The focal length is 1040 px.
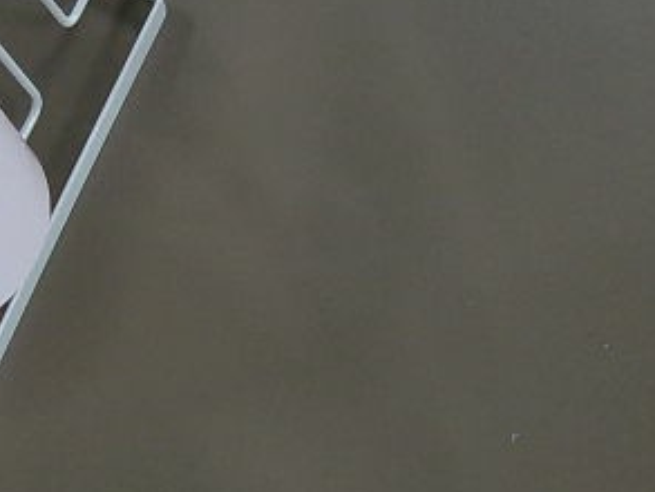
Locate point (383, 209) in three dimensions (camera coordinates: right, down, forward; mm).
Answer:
(20, -13, 379)

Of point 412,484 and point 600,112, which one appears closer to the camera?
point 412,484

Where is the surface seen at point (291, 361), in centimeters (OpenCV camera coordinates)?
(-1.3, 4.0, 36.5)

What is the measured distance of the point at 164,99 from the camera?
0.385 m

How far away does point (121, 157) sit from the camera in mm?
379

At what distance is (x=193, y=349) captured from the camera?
1.196ft

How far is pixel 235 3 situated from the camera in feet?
1.293

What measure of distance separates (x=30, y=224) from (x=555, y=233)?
0.630 feet

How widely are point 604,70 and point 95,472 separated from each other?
237 millimetres

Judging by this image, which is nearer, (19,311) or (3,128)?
(3,128)

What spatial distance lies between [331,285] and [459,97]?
86mm

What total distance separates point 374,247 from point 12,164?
0.147m

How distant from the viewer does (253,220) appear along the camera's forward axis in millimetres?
376

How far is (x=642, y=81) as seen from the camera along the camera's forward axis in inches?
15.53

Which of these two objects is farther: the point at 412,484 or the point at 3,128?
the point at 412,484

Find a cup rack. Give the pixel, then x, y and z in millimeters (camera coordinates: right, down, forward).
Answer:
(86, 173), at (-88, -26, 374)

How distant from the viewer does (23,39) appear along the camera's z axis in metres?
0.386

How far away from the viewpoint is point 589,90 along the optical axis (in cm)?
39.3
